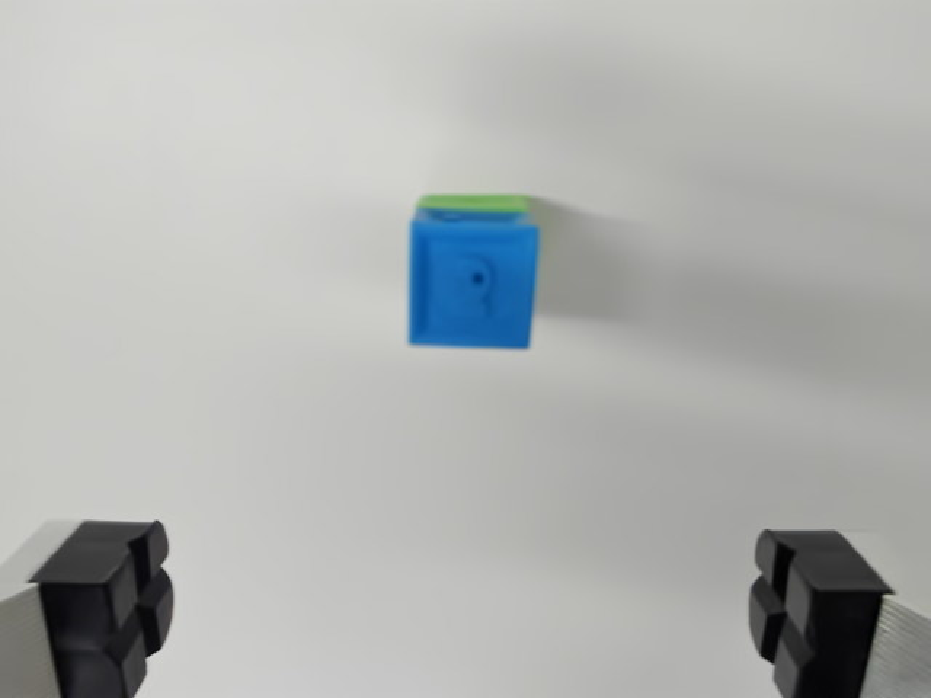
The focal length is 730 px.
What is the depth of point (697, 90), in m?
0.388
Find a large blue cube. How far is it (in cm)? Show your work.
Position in the image: (473, 243)
Endpoints: (410, 271), (536, 271)
Size in the image = 536 - 410 = 126 px
True size ≈ 5.2 cm
Distance = focal length · true size / size in the image = 730 · 5.2 / 126 = 30.1 cm
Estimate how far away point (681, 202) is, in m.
0.404
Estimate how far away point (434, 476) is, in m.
0.451
